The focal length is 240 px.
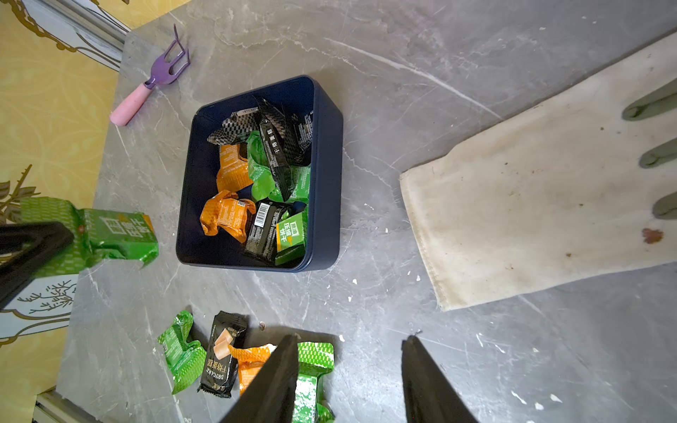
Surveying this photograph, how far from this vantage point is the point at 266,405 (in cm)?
6.5

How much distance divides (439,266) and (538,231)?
8.0 cm

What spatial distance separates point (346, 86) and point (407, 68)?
7.4cm

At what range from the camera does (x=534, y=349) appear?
0.186 meters

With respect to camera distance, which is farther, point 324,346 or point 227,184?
point 227,184

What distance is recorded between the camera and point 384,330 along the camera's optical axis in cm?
23.2

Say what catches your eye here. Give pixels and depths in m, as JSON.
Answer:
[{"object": "pale glove", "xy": [531, 190], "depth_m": 0.196}, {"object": "cookies", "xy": [264, 183], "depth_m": 0.288}, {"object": "storage box", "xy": [325, 176], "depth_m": 0.246}]

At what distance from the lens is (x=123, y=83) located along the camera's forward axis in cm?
52.8

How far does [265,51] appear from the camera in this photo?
361 millimetres

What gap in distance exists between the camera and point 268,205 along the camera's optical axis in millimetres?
290

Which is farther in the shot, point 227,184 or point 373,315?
point 227,184

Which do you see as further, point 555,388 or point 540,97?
point 540,97

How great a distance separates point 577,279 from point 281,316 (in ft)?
0.903

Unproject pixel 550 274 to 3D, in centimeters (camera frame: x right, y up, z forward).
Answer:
(15.9, -4.4, 18.4)

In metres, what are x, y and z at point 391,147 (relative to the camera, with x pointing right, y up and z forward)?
(0.050, 0.066, 0.258)

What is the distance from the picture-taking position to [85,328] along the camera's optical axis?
17.30 inches

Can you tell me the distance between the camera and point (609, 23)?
0.657 feet

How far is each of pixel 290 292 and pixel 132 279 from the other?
0.322 m
